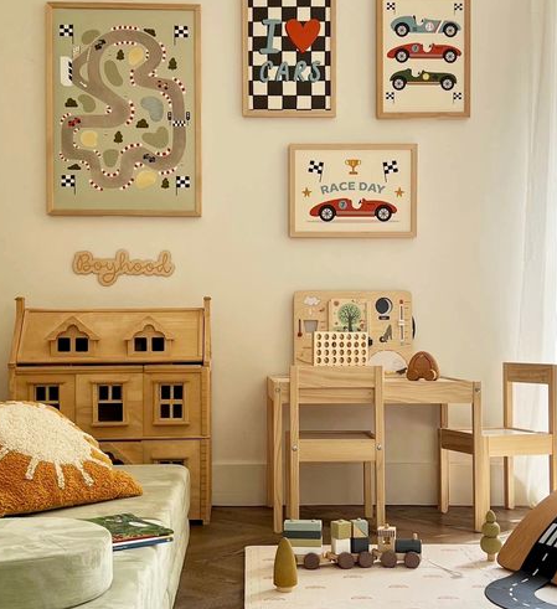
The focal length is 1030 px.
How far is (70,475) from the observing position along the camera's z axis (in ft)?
9.54

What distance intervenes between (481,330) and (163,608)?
89.1 inches

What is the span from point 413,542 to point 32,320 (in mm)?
1702

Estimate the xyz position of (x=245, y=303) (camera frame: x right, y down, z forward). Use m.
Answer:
(-0.14, -0.01, 4.33)

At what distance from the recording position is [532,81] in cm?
429

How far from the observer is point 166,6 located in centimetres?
423

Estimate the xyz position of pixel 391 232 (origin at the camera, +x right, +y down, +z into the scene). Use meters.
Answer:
(0.47, -0.30, 4.34)

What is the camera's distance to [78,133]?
422 cm

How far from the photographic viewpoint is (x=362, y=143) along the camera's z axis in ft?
14.2

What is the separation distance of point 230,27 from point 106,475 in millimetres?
2111

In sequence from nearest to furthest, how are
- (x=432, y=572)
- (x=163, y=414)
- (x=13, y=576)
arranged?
(x=13, y=576) → (x=432, y=572) → (x=163, y=414)

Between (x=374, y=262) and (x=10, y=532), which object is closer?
(x=10, y=532)

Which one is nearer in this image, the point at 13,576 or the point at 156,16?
the point at 13,576

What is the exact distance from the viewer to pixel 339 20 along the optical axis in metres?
4.30

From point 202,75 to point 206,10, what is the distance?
0.27 metres

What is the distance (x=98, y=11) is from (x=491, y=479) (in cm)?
254

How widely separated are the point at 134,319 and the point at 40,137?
2.91 ft

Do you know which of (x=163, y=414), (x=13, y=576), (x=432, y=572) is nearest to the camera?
(x=13, y=576)

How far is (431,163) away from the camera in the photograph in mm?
4355

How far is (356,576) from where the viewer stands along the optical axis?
10.4ft

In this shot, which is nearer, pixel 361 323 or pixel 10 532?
pixel 10 532

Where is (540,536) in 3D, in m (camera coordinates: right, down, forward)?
(0.79, 0.69, 3.18)

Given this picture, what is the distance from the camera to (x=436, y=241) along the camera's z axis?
438 centimetres
